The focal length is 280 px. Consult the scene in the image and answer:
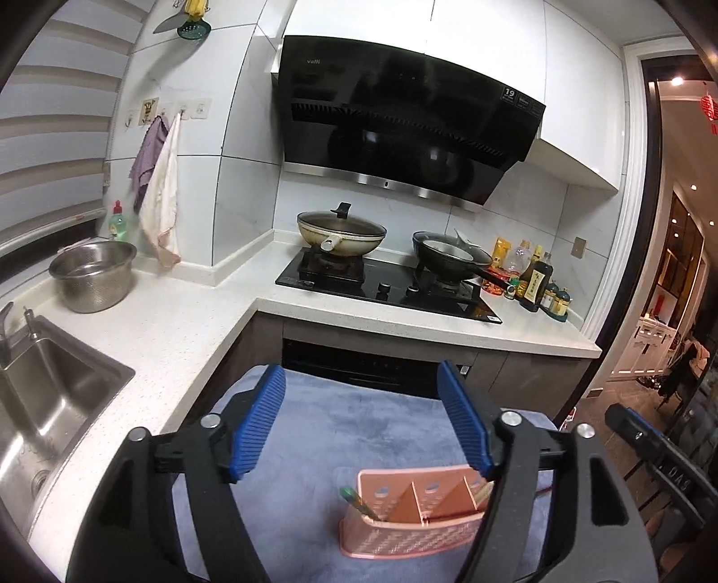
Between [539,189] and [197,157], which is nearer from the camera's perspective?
[197,157]

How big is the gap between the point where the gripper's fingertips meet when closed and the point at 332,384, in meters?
0.444

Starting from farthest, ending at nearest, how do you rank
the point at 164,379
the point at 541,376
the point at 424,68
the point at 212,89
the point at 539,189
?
the point at 539,189 > the point at 541,376 > the point at 424,68 > the point at 212,89 > the point at 164,379

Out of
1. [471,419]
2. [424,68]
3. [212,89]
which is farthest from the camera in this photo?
[424,68]

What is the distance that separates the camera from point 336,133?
92.5 centimetres

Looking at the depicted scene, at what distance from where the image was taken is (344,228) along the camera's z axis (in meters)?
0.879

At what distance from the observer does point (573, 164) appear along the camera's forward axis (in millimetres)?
774

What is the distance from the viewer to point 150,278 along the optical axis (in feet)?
2.123

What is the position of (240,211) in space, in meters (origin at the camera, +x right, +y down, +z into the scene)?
(-0.381, -0.254, 0.802)

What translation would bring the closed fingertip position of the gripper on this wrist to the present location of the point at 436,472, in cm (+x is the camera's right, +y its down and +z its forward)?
(8.1, 15.3, 10.3)

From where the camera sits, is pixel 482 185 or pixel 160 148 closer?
pixel 160 148

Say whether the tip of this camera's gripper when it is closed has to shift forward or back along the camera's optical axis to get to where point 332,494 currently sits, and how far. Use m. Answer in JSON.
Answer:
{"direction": "forward", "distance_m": 0.180}

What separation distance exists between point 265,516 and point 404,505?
0.180 meters

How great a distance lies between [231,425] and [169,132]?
789 millimetres

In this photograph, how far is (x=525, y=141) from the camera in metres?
0.736

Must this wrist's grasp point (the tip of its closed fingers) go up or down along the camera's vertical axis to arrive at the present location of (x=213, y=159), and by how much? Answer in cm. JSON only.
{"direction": "up", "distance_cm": 36.9}

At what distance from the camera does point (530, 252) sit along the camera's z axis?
1.151m

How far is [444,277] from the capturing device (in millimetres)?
985

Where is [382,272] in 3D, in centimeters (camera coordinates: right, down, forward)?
(9.2, -7.4, 108.2)

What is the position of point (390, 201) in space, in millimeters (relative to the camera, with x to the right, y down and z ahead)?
(140, -402, 1184)

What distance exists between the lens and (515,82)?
2.019ft

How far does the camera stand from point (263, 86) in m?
0.647

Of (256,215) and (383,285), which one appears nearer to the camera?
(383,285)

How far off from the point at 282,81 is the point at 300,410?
93.6 cm

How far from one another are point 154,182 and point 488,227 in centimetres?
135.7

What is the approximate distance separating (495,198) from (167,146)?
133.6cm

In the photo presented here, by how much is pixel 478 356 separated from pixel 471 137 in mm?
731
